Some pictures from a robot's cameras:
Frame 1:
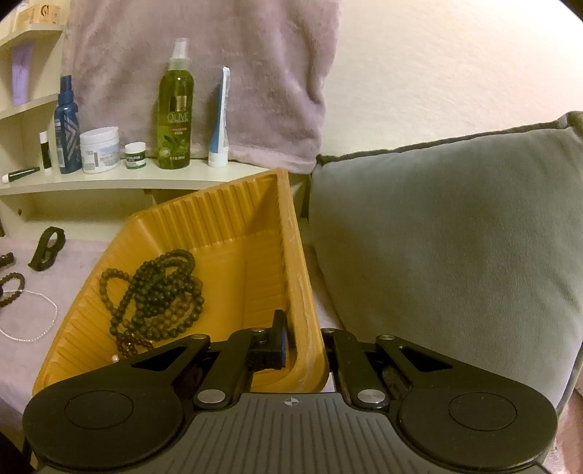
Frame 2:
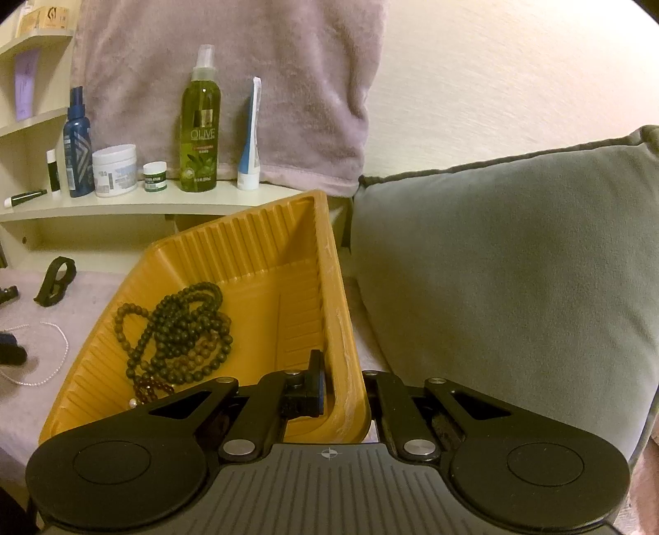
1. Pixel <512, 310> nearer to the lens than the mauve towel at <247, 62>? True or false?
true
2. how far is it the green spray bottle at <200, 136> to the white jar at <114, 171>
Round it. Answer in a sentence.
The distance is about 12 centimetres.
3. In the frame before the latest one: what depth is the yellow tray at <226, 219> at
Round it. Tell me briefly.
Close to 32 centimetres.
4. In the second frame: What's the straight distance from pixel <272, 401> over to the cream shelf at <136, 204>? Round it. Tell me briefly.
Best guess: 32 centimetres.
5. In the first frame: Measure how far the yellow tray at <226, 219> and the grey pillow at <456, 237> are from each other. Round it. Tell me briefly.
Straight line: 25 centimetres.
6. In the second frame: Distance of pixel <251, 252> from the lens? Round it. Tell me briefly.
Approximately 32 centimetres.
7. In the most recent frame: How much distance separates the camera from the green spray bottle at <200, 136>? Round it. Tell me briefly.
29 centimetres or so.
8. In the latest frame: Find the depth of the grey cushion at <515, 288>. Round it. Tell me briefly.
18 centimetres, roughly.
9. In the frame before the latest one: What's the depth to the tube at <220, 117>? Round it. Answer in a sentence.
Its depth is about 31 centimetres.
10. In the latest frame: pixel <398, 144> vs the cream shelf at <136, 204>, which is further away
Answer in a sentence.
Pixel <398, 144> is deeper.
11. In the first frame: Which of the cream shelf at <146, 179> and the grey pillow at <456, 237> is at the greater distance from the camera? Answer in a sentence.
The cream shelf sits farther back.
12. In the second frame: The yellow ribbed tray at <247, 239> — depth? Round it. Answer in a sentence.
That's 31 centimetres.
